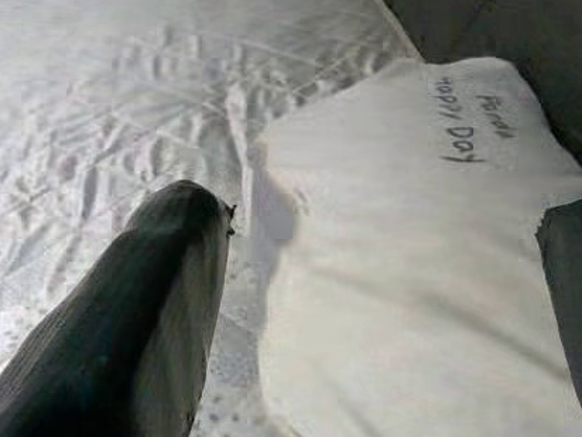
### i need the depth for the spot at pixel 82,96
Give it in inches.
Its depth is about 35.3 inches.

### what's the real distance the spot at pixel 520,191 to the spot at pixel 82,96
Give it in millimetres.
~703 millimetres

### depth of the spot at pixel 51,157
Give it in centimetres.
About 78.4 centimetres from the camera.

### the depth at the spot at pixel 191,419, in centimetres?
I'd say 8.9 centimetres.

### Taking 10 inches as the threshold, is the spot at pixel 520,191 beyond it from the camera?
Yes

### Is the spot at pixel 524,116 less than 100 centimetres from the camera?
Yes

